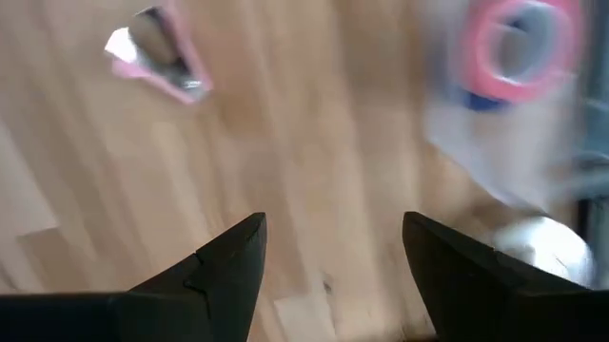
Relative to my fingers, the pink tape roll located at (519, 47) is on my right.
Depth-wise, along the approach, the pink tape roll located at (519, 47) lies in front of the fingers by 8.0 cm.
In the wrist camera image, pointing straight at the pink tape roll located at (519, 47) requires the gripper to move up.
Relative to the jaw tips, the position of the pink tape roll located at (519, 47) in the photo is higher.
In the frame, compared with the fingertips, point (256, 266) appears lower.
